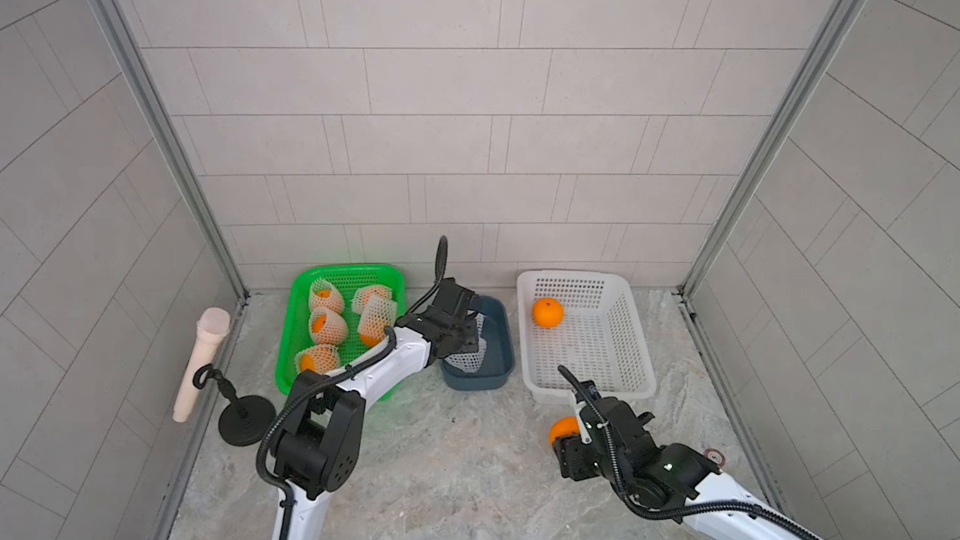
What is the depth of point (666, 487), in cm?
54.7
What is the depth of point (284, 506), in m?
0.568
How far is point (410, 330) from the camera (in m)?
0.711
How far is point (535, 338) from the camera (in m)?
1.125
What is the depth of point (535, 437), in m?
0.964
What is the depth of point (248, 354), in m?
1.089
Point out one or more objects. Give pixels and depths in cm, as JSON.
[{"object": "orange front right", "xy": [548, 312], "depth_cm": 112.2}, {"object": "beige microphone", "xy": [213, 323], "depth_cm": 76.3}]
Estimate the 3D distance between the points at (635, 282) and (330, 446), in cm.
98.0
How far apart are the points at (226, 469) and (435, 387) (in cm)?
44.5
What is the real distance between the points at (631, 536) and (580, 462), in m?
0.234
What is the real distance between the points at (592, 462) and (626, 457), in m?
0.104
